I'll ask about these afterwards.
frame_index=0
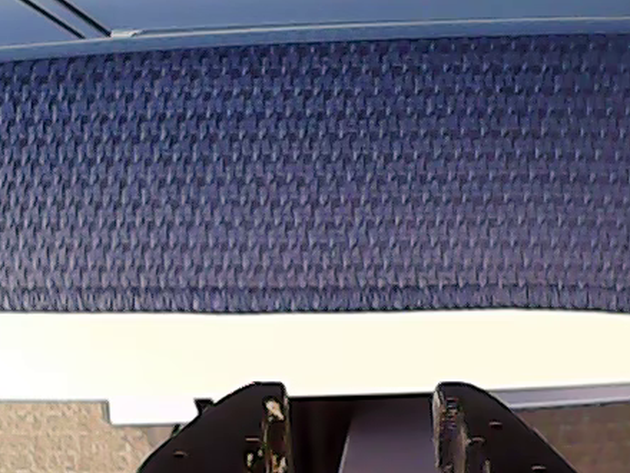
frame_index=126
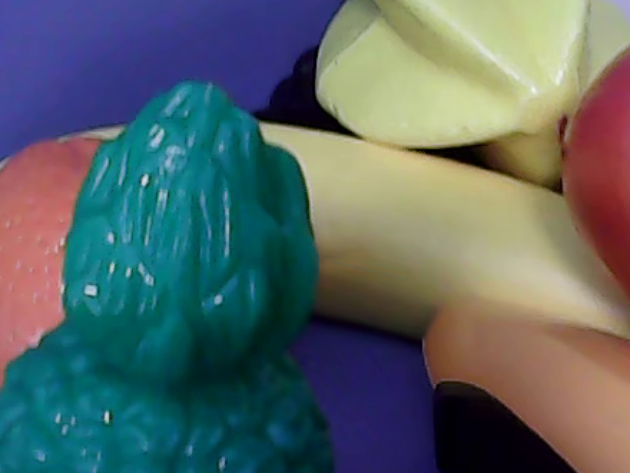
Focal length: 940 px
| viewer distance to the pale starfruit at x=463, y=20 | 16.5 cm. |
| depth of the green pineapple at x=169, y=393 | 9.2 cm. |
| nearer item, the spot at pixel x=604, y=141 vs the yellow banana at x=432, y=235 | The spot at pixel x=604, y=141. |
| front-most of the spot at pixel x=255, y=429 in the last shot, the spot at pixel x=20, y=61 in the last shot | The spot at pixel x=255, y=429 in the last shot. |
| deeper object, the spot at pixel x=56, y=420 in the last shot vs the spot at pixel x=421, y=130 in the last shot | The spot at pixel x=421, y=130 in the last shot. |
